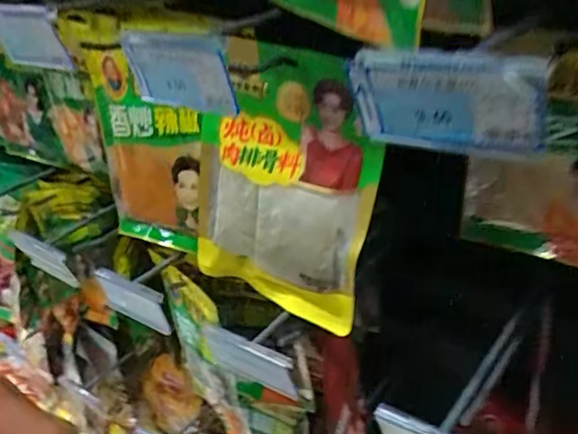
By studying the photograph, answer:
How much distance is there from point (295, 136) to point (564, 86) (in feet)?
0.62

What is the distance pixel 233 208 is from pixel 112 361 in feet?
1.77

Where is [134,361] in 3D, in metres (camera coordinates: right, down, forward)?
(-0.232, 0.218, 0.878)

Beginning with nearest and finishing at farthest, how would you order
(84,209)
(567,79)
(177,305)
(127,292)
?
(567,79) < (127,292) < (177,305) < (84,209)

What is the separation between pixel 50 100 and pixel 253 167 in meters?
0.35

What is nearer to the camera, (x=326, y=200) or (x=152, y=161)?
(x=326, y=200)

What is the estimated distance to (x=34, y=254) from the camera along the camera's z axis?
0.62m

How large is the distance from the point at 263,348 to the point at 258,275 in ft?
0.24

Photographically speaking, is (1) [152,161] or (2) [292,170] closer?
(2) [292,170]

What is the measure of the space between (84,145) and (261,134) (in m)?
0.30

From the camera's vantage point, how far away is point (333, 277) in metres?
0.45

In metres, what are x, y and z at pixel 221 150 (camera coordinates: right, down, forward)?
(-0.054, -0.053, 0.468)

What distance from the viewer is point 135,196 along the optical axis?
0.57 m

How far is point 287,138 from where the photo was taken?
1.438 ft

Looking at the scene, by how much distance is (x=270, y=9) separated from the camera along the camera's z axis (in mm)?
418

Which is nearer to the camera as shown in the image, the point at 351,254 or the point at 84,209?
the point at 351,254

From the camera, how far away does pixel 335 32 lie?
341 mm

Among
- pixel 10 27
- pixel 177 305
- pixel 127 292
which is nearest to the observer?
pixel 10 27

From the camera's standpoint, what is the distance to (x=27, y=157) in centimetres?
80.0

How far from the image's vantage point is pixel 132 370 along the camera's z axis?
2.930 feet

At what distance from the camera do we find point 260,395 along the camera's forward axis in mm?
706

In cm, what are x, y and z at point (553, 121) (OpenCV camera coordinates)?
(18.3, -6.6, 39.7)

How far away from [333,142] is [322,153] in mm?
21
